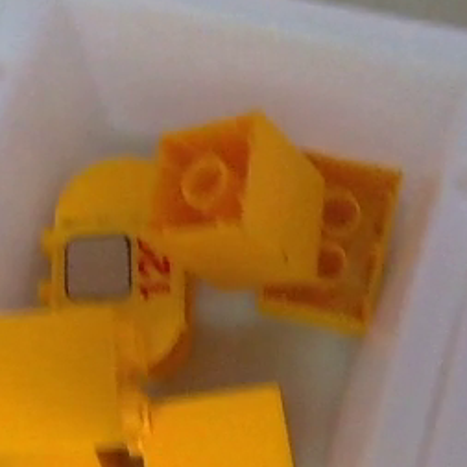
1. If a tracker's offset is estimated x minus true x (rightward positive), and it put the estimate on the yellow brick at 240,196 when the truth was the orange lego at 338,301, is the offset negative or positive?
negative
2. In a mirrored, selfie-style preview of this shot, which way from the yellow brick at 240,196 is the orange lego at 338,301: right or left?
left
